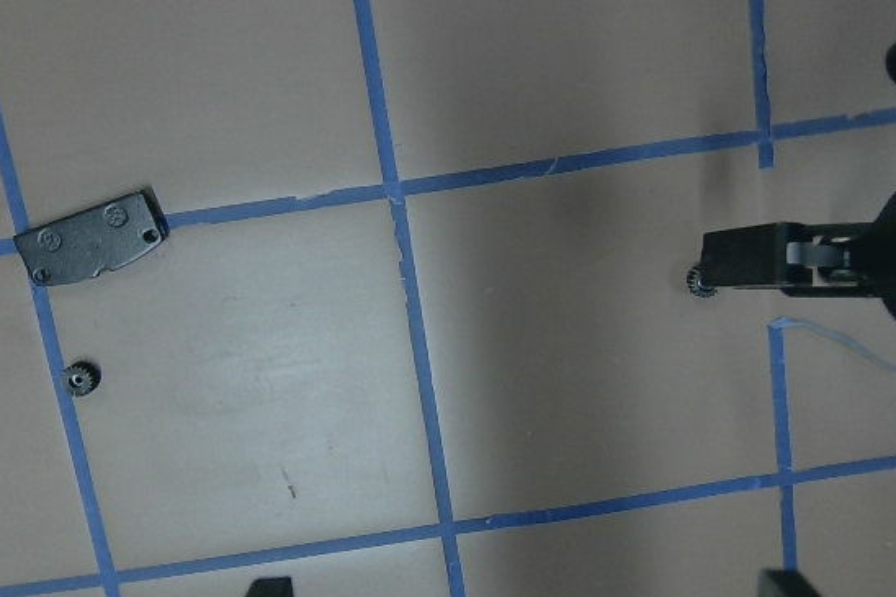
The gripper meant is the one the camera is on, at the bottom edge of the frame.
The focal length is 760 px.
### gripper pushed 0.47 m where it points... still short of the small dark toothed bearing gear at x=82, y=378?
No.

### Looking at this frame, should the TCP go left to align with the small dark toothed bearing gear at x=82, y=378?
Yes.

